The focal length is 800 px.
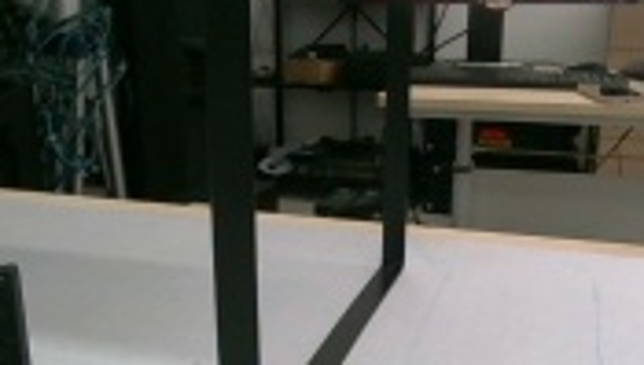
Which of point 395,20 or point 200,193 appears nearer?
point 395,20

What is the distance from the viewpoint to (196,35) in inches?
98.18

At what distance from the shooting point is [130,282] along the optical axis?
1.274 ft

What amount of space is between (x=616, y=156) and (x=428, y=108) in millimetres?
1317

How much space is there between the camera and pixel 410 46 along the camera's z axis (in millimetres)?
386

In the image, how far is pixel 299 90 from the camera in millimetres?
3441

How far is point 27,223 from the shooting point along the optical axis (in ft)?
1.599

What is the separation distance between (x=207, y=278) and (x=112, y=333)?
7.4 centimetres

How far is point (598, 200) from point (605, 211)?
2.9 cm

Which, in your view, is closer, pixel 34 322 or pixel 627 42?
pixel 34 322

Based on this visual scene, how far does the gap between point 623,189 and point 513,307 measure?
1.443 meters

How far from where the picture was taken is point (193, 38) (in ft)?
8.105

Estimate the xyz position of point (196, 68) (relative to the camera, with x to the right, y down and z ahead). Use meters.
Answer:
(-0.385, -0.349, 2.523)

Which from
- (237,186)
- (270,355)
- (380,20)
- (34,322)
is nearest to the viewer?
(237,186)

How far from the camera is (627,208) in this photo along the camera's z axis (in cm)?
168.8

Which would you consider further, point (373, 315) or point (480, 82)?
point (480, 82)

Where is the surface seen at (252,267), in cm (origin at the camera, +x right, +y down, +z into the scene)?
(-1.8, 2.3, 21.1)

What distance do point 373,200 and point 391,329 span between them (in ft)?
4.722

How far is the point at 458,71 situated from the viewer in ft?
5.071

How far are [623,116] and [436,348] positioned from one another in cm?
101.5

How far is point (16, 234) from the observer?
47.0 cm

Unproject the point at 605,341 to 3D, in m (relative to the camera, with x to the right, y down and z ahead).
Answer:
(0.116, 0.065, 0.319)

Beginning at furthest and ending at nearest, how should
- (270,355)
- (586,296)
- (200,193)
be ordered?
1. (200,193)
2. (586,296)
3. (270,355)
